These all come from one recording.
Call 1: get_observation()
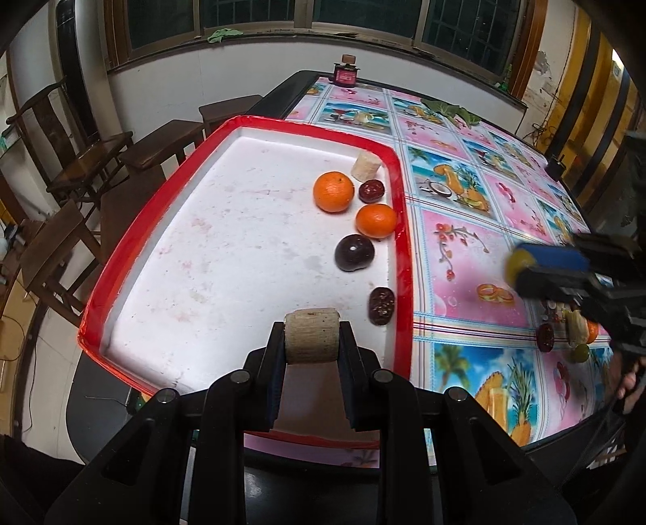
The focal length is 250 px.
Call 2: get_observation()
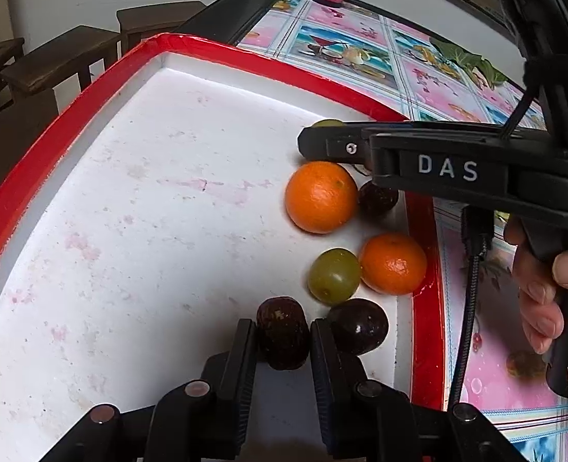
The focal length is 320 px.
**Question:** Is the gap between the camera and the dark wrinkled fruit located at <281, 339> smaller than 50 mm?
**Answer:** No

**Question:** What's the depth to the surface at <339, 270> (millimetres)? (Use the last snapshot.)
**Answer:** ~135 mm

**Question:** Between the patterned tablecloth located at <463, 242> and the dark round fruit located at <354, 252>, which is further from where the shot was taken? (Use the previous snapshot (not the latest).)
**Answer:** The patterned tablecloth

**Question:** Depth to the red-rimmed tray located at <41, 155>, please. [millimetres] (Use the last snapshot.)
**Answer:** ~119 mm

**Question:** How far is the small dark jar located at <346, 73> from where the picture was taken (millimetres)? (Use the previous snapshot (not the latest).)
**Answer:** ~479 mm

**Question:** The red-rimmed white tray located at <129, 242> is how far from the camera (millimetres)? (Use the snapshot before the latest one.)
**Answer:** ~152 mm

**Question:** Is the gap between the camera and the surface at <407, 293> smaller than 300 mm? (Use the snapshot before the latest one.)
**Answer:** Yes

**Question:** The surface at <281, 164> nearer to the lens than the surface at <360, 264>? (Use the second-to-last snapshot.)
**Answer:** No

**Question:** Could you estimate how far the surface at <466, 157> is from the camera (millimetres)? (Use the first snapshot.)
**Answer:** ~349 mm

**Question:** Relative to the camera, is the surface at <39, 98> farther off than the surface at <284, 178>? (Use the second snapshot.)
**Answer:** Yes

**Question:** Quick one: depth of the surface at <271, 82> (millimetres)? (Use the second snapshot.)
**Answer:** ~214 mm

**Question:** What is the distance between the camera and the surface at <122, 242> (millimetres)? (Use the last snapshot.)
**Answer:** ~134 mm

